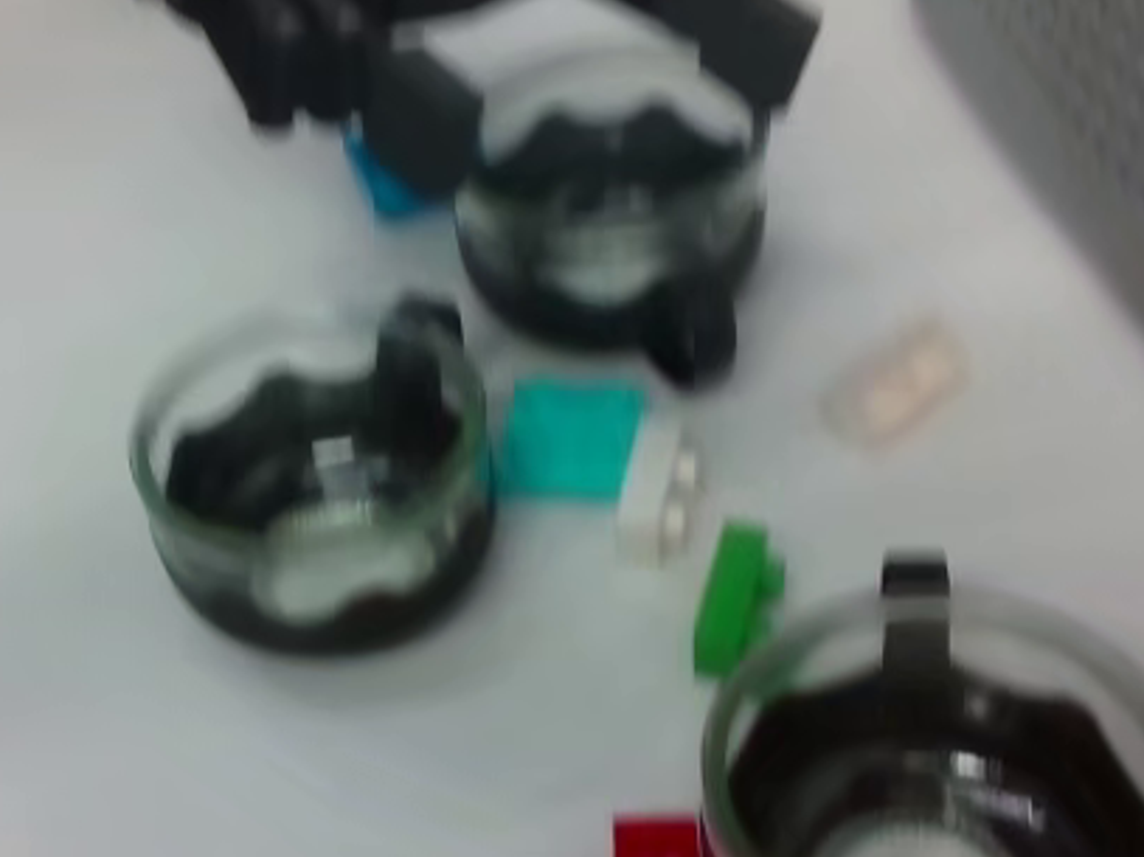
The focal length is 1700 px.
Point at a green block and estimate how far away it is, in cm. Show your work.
Location: (743, 588)
Endpoints: (717, 677), (762, 529)
Size in pixels = sqrt((762 - 717)^2 + (677 - 529)^2) = 155 px
Physical size: about 3.4 cm
Depth = focal length * physical size / size in pixels = 1700 * 3.4 / 155 = 37.3 cm
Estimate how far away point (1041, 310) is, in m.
0.407
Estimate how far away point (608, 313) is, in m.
0.406
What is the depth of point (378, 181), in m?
0.463
